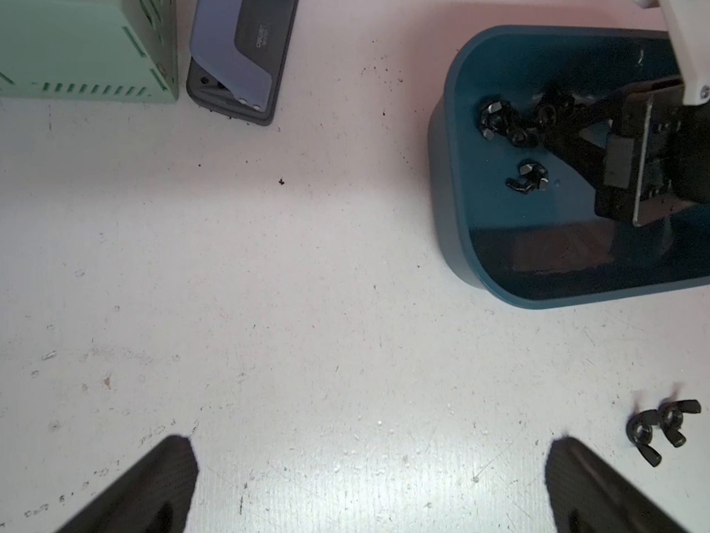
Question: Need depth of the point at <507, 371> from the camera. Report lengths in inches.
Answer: 11.2 in

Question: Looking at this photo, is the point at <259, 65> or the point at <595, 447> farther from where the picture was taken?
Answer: The point at <595, 447>

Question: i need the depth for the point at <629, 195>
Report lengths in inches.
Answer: 7.7 in

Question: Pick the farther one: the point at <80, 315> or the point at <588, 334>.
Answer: The point at <588, 334>

